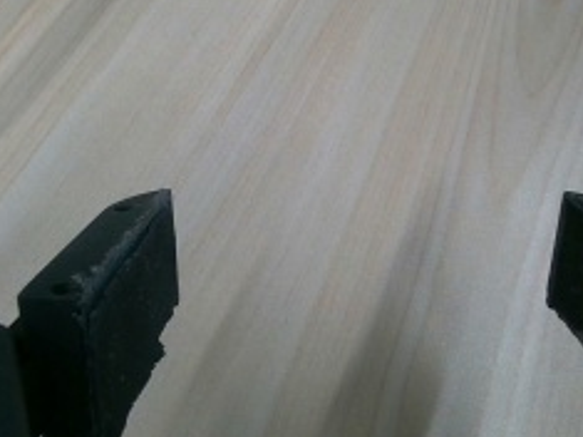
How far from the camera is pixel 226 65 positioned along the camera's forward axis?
0.523ft

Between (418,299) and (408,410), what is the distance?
0.088 feet

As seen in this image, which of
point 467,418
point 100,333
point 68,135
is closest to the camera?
point 100,333

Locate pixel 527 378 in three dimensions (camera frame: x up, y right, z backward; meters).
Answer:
(-0.039, 0.058, -0.130)

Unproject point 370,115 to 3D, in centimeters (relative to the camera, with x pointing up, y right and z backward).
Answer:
(3.0, 2.3, -15.6)

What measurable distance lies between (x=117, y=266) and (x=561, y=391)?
111 millimetres

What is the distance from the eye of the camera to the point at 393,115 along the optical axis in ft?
0.514

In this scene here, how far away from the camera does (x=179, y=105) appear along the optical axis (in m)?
0.153

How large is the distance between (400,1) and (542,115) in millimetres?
59

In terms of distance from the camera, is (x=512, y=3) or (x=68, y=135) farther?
(x=512, y=3)

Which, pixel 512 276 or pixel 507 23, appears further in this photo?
pixel 507 23

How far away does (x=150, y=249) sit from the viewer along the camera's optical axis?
0.083m

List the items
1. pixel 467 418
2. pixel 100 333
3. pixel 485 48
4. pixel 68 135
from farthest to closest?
pixel 485 48, pixel 68 135, pixel 467 418, pixel 100 333

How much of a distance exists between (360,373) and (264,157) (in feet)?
0.203

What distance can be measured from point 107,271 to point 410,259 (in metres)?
0.088

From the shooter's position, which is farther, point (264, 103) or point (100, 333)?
point (264, 103)

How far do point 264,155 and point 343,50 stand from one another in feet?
0.147

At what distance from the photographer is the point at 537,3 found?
179mm

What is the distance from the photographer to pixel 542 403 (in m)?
0.128

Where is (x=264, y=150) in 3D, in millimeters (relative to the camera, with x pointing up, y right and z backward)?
(19, -7, -149)

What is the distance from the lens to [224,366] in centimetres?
12.7

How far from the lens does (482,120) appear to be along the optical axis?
6.23 inches

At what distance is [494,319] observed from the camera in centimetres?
13.5
